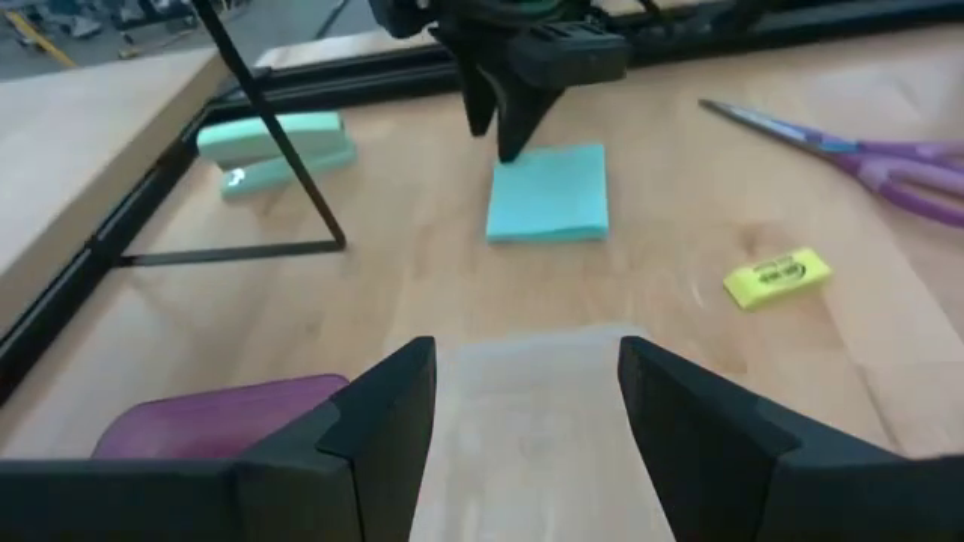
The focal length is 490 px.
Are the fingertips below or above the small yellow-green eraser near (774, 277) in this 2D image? Below.
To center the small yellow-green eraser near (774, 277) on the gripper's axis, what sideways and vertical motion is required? 0.140 m right, then 0.032 m down.
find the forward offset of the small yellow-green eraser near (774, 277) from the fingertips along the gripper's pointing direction 0.141 m.
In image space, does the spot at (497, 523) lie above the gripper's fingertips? No.
